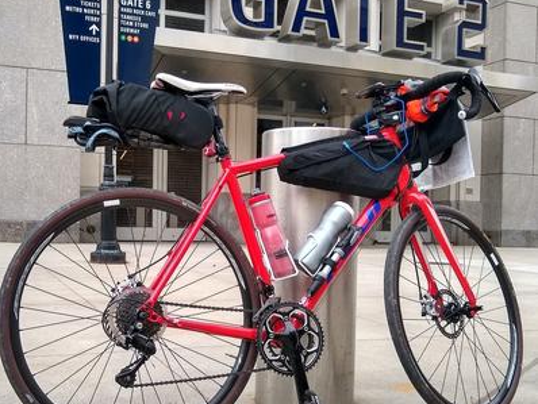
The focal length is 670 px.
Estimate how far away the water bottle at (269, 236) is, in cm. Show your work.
Edges: (254, 193), (286, 279)
Actual size ≈ 38.3 cm
Size in the image = √((286 - 254)² + (279 - 193)²) = 92 px
Depth = focal length × actual size / size in the image = 670 × 38.3 / 92 = 278.9 cm
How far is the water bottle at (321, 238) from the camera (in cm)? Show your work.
Edges: (347, 203), (301, 270)
Actual size ≈ 34.8 cm
Size in the image = √((347 - 301)² + (270 - 203)²) = 81 px
Depth = focal length × actual size / size in the image = 670 × 34.8 / 81 = 287.9 cm
